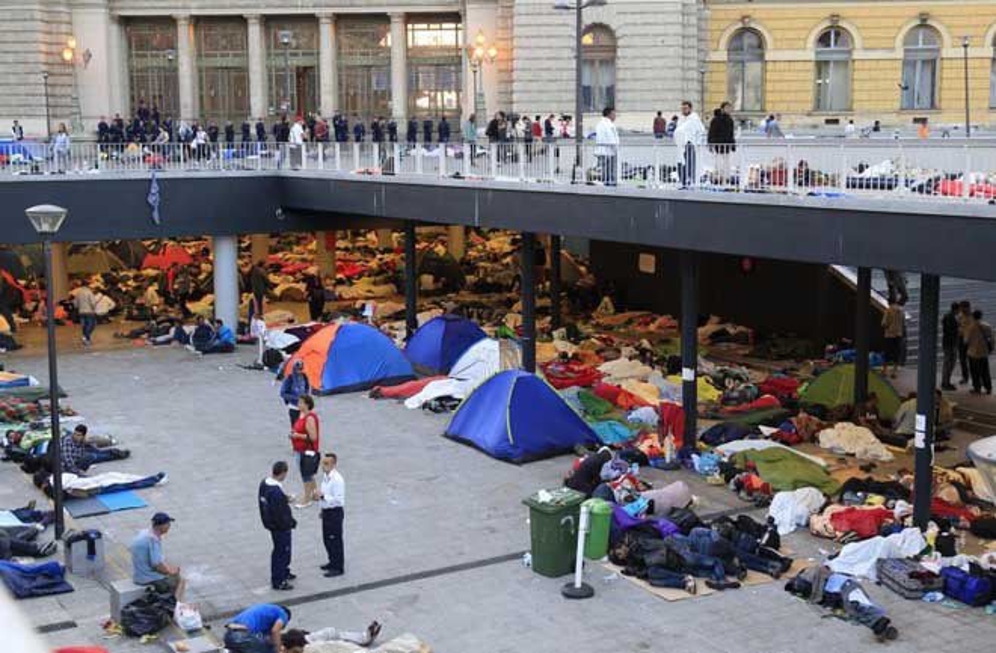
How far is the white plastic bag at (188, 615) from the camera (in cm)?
1245.3
